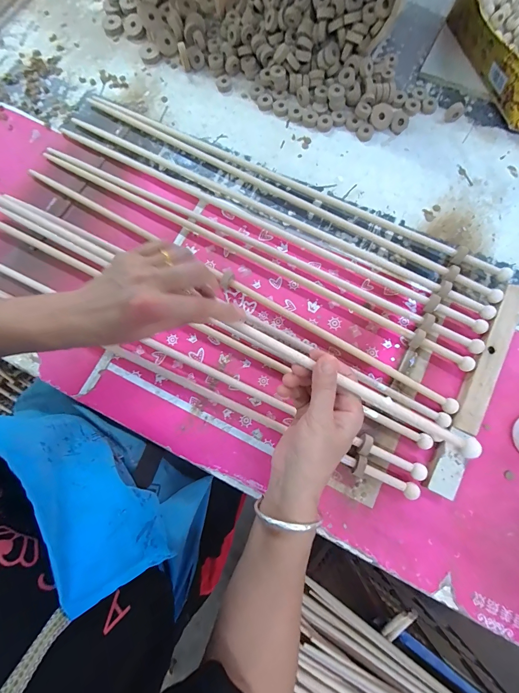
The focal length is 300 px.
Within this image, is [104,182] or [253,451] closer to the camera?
[253,451]

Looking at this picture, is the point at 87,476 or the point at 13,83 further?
the point at 13,83

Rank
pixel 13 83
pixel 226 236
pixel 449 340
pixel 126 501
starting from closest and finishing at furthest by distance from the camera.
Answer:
pixel 126 501
pixel 449 340
pixel 226 236
pixel 13 83

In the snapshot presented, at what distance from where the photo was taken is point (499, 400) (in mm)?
390

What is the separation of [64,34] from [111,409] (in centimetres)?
68.2

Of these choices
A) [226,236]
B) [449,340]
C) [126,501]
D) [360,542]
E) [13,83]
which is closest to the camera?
[126,501]

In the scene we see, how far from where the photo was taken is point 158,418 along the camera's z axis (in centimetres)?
39.7

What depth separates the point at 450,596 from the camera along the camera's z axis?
0.339 metres

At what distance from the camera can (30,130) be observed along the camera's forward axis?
1.646ft

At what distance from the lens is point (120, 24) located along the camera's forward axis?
52.9cm

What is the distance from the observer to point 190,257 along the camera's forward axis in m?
0.271

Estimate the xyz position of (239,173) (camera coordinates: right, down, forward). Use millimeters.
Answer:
(-32, -272, 471)

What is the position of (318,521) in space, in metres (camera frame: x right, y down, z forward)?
(0.053, 0.158, 0.271)

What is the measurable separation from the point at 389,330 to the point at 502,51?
1.427ft

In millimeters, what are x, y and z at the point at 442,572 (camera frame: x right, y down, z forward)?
(213, 262, 347)

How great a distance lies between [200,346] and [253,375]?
85 mm

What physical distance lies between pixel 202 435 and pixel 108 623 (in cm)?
20.8

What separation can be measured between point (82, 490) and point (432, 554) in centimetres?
38.6

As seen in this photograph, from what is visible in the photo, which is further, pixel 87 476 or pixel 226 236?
pixel 226 236

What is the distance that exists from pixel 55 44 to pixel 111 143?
0.252 meters

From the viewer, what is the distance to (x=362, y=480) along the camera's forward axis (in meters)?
0.373

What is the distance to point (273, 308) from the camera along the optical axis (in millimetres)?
424

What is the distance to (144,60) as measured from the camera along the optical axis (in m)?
0.519
